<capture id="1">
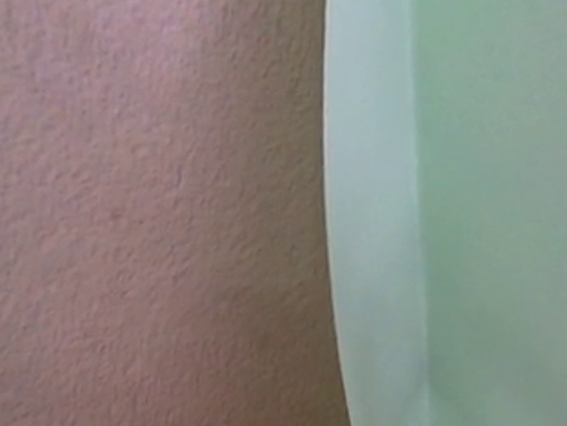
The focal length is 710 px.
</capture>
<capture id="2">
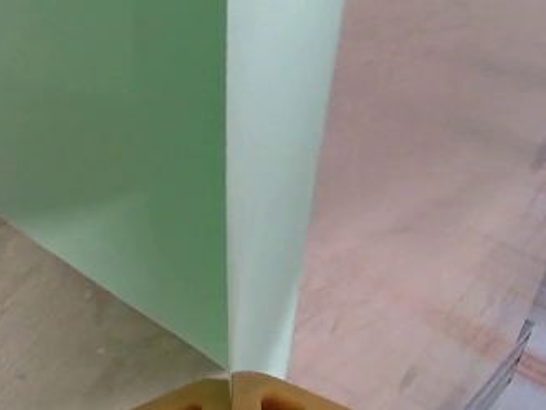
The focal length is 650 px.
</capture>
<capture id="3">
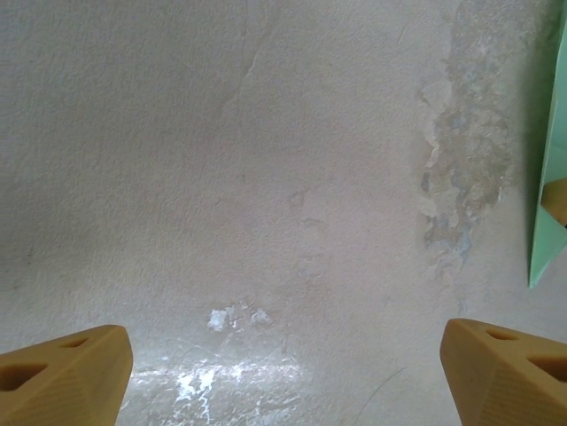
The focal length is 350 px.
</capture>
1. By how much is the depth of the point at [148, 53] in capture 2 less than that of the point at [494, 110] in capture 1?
0.8 inches
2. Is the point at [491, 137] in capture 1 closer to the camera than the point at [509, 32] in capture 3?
Yep
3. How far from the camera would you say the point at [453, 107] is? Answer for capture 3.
7.7 inches
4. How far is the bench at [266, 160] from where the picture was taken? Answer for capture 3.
5.8 inches
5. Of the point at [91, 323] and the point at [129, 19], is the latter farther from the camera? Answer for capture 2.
Nope
